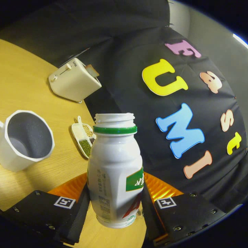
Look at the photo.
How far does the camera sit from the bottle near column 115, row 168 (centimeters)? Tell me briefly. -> Close to 8.0 cm.
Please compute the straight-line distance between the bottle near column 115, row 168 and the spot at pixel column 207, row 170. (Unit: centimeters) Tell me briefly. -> Close to 99.8 cm.
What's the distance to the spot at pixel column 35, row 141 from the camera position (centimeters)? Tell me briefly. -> I'd say 12.9 cm.
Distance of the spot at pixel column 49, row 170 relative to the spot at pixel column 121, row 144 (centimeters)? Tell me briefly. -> About 19.4 cm, straight-line.
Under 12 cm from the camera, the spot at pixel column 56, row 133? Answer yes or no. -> No.
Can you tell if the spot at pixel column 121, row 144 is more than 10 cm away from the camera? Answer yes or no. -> No.
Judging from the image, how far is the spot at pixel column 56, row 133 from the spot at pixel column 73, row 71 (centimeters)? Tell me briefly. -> Looks like 24.8 cm.
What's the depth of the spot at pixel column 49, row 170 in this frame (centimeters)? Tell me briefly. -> It's about 17.5 cm away.
